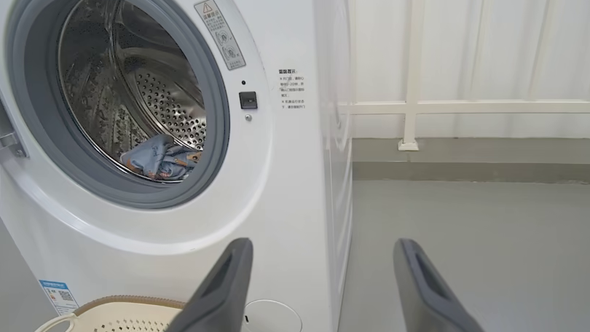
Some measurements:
The estimated depth of the spot at x=492, y=143 from the camera is 1.219 m.
Between the spot at x=583, y=108 and the spot at x=52, y=322, the object deeper in the scene is the spot at x=583, y=108.
Between the spot at x=399, y=107 and the spot at x=556, y=236, the nearer to the camera turns out to be the spot at x=556, y=236.
From where the picture was taken, the spot at x=486, y=191 is about 1.072 m away.
